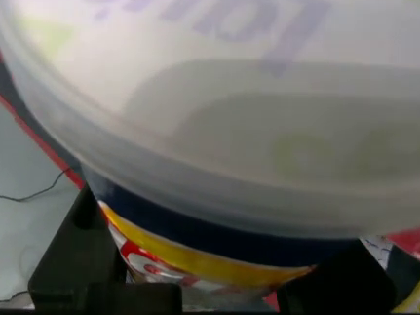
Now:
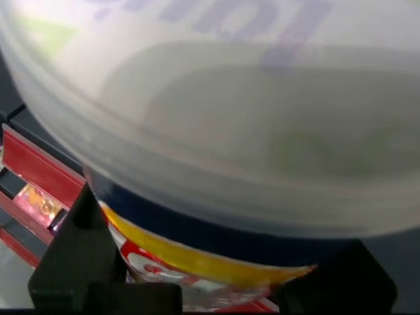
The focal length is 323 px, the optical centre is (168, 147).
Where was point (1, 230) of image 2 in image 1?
[70, 171]
